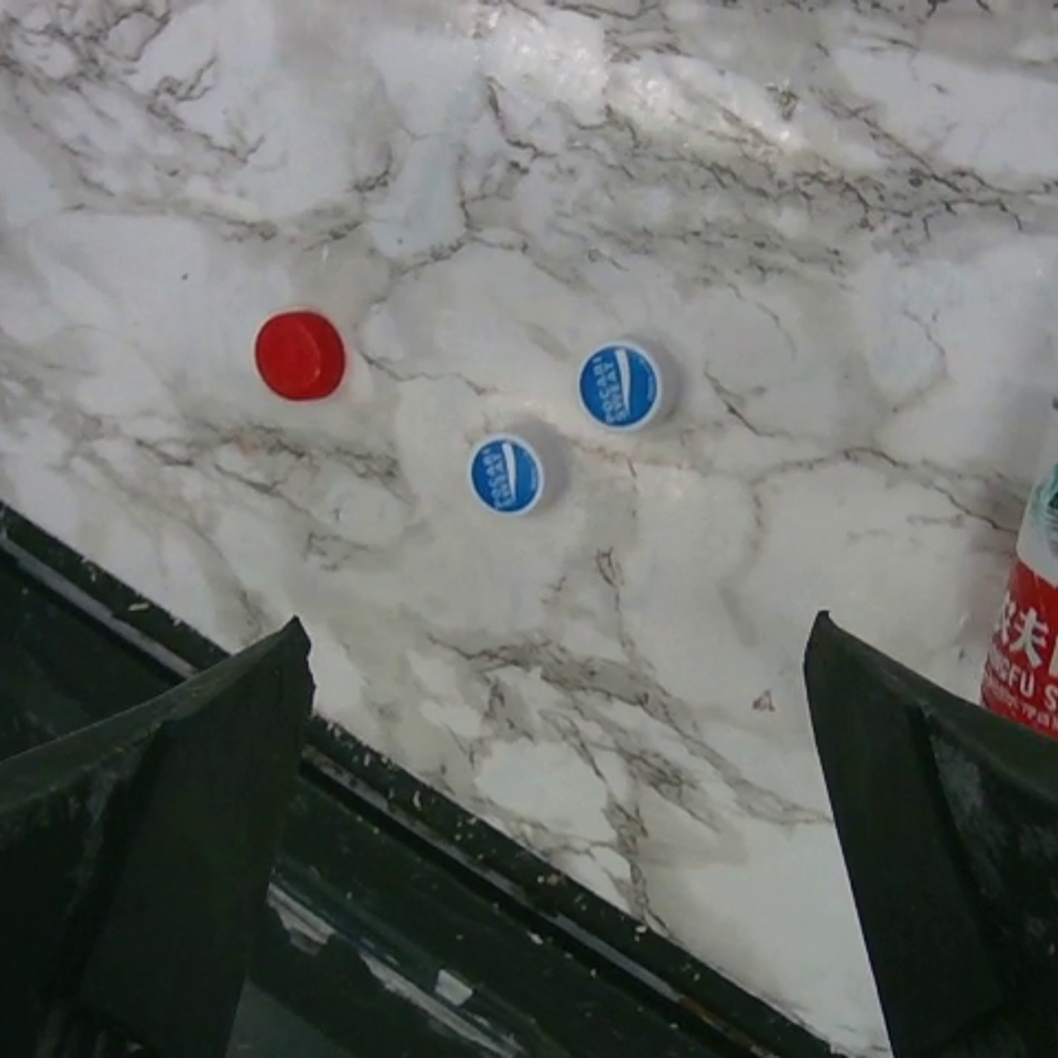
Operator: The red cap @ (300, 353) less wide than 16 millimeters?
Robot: No.
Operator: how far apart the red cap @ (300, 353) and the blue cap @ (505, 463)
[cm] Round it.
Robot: Straight line: 9 centimeters.
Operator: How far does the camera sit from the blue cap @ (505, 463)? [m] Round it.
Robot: I'd say 0.28 meters.
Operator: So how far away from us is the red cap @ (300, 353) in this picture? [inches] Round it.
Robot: Roughly 12 inches.
